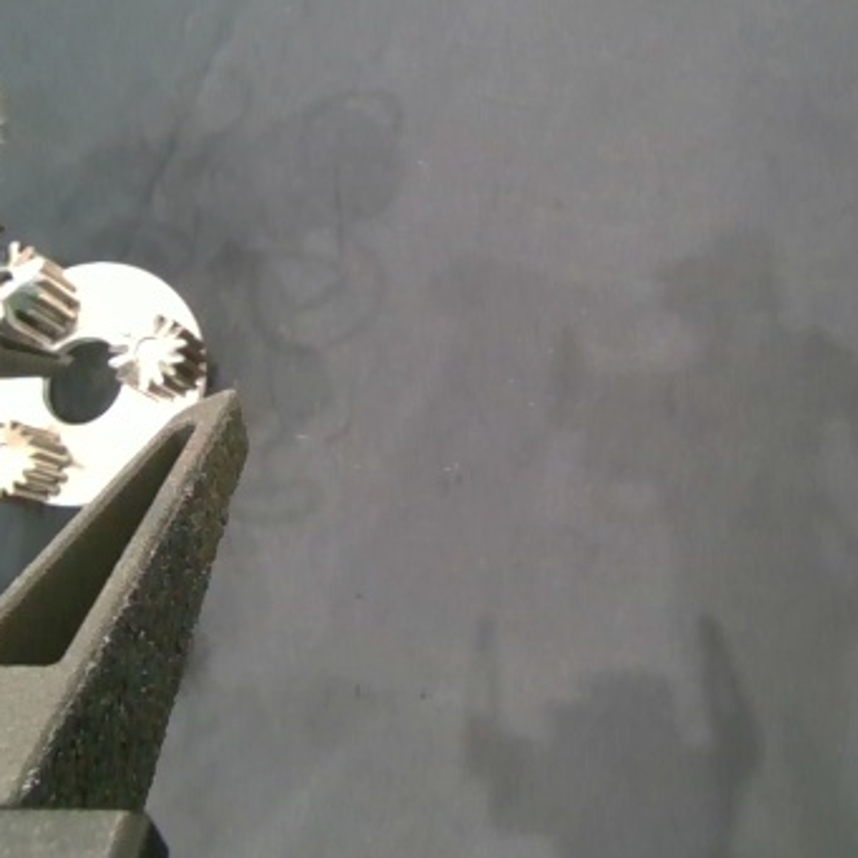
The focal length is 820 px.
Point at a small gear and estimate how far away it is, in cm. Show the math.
Pixel: (16, 461)
Edge pixels: (14, 498), (18, 422)
Apparent size = √((18 − 14)² + (498 − 422)²) = 76 px
Real size ≈ 3.9 cm
Depth = focal length × real size ÷ apparent size = 820 × 3.9 ÷ 76 = 42.1 cm
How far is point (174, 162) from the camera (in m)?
0.48
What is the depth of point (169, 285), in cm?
46.2
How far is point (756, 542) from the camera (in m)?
0.39
